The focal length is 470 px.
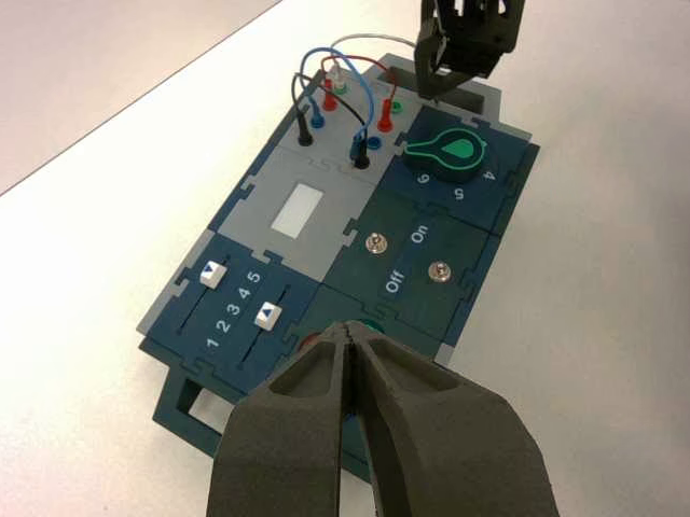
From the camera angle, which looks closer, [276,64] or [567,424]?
[567,424]

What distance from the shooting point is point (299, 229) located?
0.38 m

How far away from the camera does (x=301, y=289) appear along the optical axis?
0.36 meters

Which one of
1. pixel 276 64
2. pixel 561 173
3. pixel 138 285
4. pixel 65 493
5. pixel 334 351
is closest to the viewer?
pixel 334 351

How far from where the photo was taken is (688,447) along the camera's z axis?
355 mm

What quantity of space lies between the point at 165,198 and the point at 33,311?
0.508ft

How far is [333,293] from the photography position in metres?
0.36

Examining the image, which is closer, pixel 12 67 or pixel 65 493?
pixel 65 493

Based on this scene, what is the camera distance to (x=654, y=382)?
1.228 feet

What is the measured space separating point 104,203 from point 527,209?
40.5 cm

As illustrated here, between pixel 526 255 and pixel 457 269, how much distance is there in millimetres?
94

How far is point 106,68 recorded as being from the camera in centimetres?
50.0

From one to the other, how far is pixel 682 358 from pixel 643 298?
0.05 m

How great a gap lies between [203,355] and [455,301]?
0.631 ft

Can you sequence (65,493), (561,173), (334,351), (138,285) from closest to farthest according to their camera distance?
(334,351)
(65,493)
(138,285)
(561,173)

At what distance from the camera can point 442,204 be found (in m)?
0.39

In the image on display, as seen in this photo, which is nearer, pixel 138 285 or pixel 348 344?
pixel 348 344

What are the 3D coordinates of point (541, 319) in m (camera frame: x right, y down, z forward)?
(0.162, 0.051, 0.395)

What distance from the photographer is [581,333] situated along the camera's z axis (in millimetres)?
390

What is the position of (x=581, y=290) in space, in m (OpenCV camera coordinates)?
(0.199, 0.027, 0.406)

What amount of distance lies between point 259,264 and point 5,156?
0.31 meters

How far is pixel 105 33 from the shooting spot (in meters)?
0.52

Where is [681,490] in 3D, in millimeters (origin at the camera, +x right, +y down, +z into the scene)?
(238, 165, 343)
